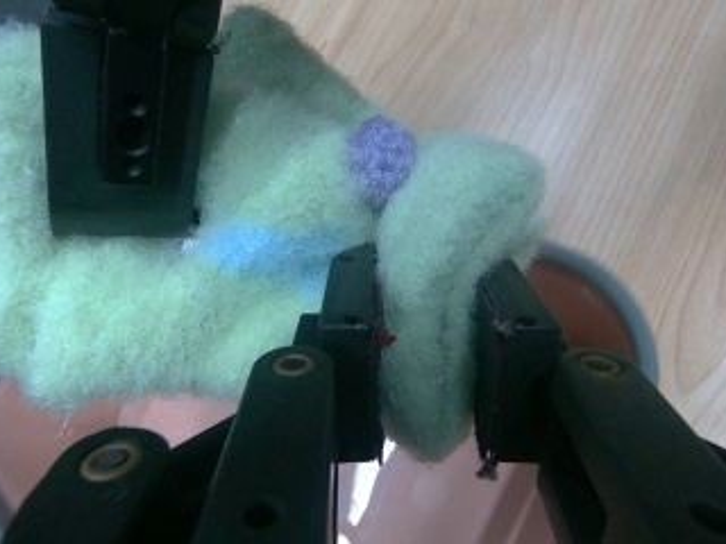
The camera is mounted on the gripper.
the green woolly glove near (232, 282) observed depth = 99 millimeters.
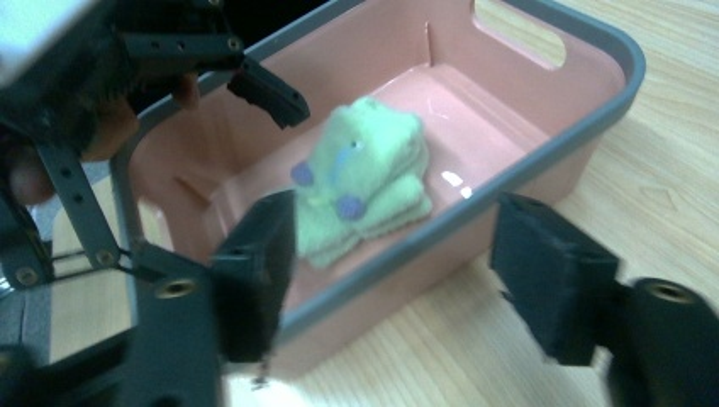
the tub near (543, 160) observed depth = 157 millimeters.
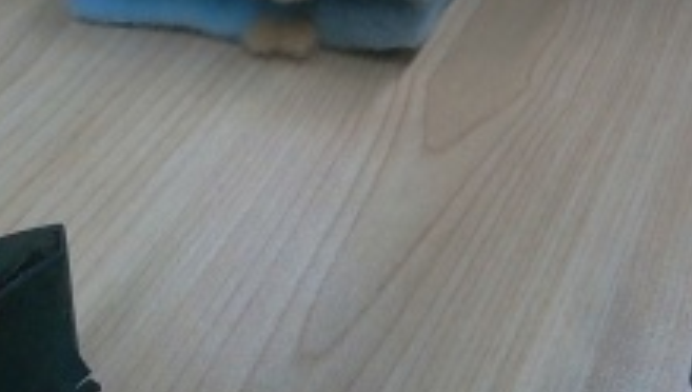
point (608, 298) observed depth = 131 millimeters.
